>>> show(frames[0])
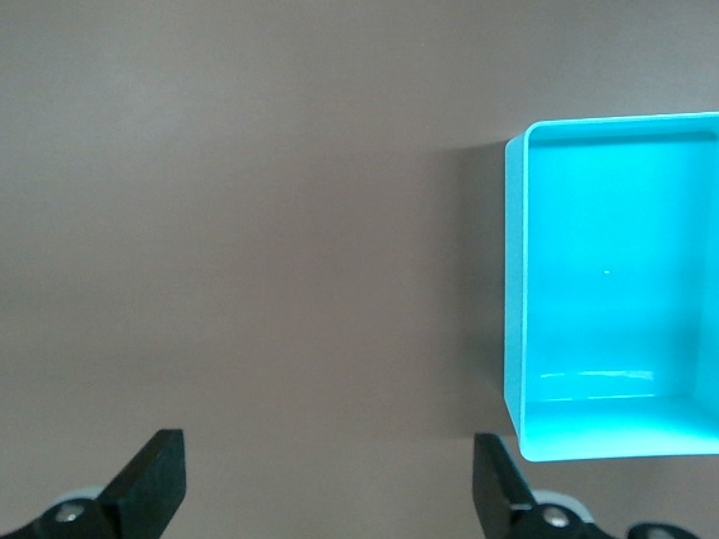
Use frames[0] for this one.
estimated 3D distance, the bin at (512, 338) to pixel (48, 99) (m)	0.547
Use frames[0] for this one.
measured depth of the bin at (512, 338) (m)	0.509
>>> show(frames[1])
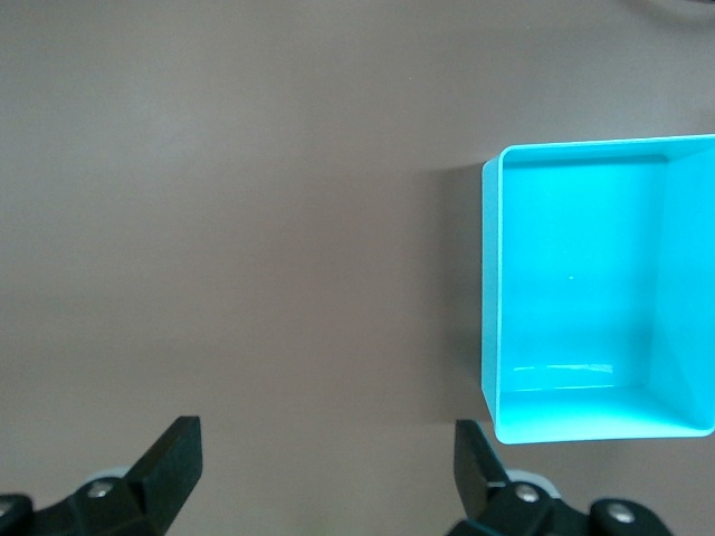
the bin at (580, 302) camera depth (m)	0.550
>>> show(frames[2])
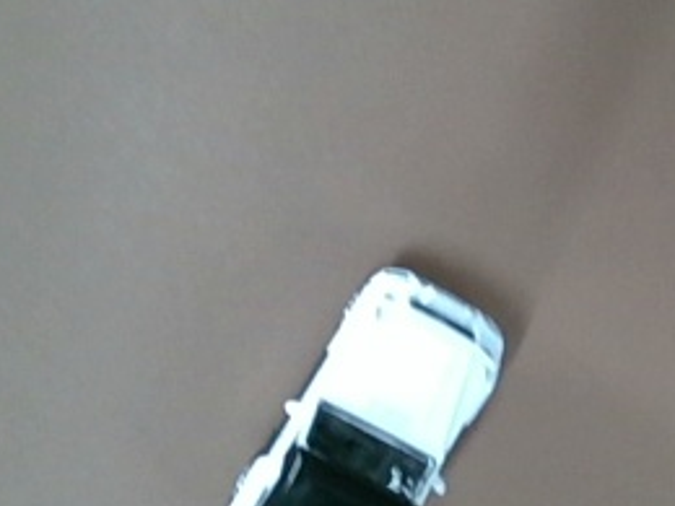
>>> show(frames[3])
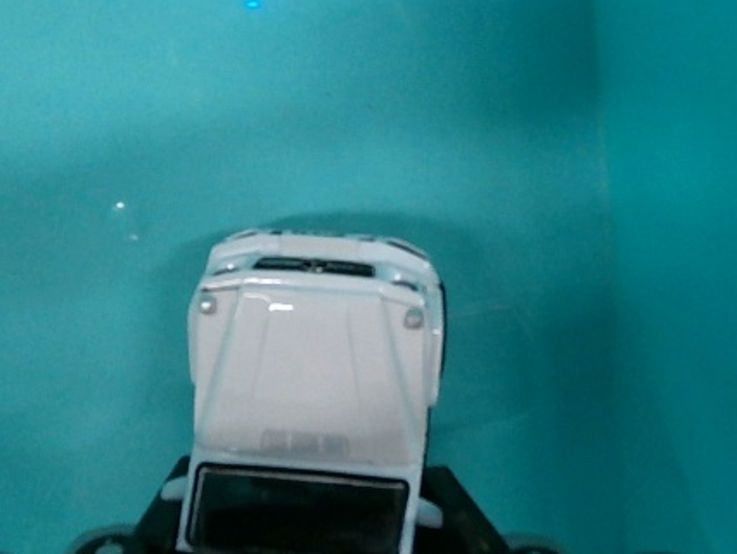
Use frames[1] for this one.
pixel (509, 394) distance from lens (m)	0.570
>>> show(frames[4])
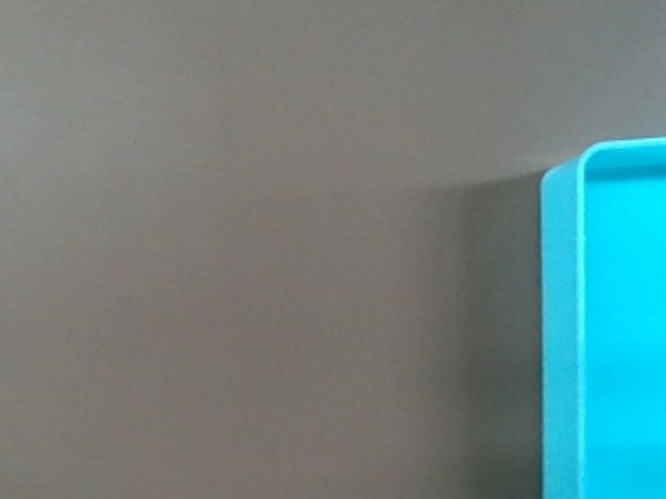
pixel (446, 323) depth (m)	0.534
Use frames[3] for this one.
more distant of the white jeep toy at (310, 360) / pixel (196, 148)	pixel (196, 148)
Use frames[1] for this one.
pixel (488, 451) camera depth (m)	0.124
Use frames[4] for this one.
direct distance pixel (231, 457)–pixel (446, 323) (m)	0.177
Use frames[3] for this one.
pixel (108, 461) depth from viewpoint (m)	0.179
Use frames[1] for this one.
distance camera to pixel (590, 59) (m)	0.494
